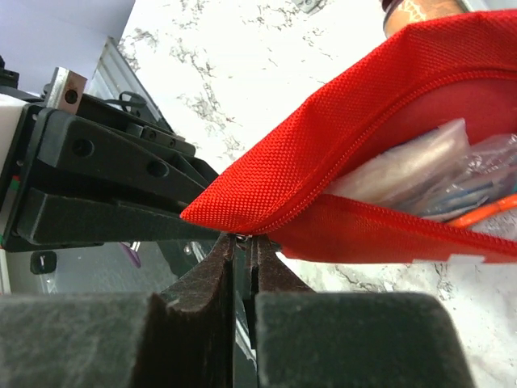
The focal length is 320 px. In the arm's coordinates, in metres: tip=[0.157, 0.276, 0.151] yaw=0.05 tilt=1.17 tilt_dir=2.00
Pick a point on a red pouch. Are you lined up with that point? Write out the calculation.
Red pouch: at (339, 153)
Where the gripper would land if lowered vertically: (245, 234)
Gap right in the picture ~ 0.048 m
Gap up in the picture ~ 0.031 m
Picture right, in the arm's axes = (cos(yaw), sin(yaw)) = (cos(0.05), sin(0.05)) = (0.999, 0.050)
Picture up, in the arm's axes = (-sin(yaw), cos(yaw)) = (-0.050, 0.999)
Move = gap right * picture right + gap up * picture up = 0.048 * (0.999, 0.050) + 0.031 * (-0.050, 0.999) = (0.046, 0.033) m
Goal = tip + move = (0.157, 0.276) + (0.046, 0.033) = (0.203, 0.309) m
Length of the move = sqrt(0.046**2 + 0.033**2) = 0.057 m
Lined up (within 0.02 m)? 0.057 >= 0.02, so no
